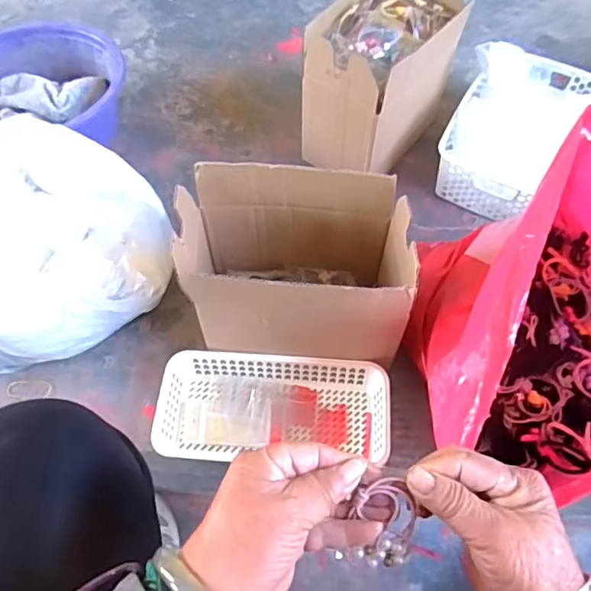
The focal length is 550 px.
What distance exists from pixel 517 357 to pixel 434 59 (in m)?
0.442

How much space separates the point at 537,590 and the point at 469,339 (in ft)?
0.807

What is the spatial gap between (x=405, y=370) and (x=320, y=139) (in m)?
0.384

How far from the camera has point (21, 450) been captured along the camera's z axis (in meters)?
0.378

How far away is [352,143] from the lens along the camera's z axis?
810 mm

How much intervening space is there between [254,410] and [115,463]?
0.838 ft

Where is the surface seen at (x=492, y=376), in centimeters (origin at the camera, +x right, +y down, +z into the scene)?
(16.8, 6.9, 47.0)

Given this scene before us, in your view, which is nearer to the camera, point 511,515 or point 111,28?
point 511,515

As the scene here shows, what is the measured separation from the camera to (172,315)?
29.74 inches

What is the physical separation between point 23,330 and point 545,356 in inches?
23.17

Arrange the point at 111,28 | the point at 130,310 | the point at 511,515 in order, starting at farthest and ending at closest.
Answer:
1. the point at 111,28
2. the point at 130,310
3. the point at 511,515

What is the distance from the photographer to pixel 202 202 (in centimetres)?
64.0

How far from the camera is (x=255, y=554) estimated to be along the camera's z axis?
277mm

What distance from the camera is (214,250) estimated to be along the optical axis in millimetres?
718

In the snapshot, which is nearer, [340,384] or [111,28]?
[340,384]

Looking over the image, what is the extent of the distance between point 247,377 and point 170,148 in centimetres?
44.4

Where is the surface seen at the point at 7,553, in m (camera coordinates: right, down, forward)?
(-0.190, 0.170, 0.364)

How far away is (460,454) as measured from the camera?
12.94 inches

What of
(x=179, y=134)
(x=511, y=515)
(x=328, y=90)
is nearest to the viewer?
(x=511, y=515)

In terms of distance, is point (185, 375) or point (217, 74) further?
point (217, 74)

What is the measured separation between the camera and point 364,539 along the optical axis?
32.0 centimetres

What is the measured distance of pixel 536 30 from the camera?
112.4 centimetres

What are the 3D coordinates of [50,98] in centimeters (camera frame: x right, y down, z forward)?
(-38.8, -31.3, 87.3)
